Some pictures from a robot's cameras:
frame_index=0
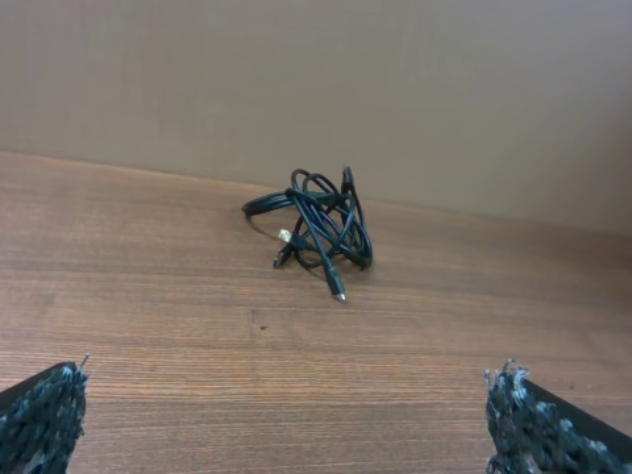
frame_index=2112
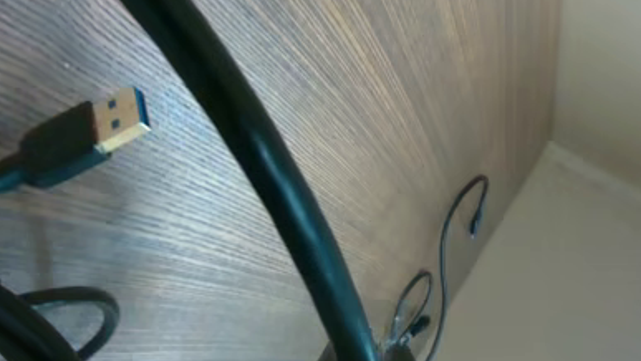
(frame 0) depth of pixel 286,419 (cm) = 29.3
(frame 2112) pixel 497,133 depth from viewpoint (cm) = 63.8
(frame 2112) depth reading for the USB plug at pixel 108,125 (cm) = 13.4
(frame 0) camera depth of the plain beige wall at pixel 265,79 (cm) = 55.9
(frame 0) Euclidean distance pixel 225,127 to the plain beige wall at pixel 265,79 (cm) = 8.3
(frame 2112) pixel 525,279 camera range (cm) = 92.8
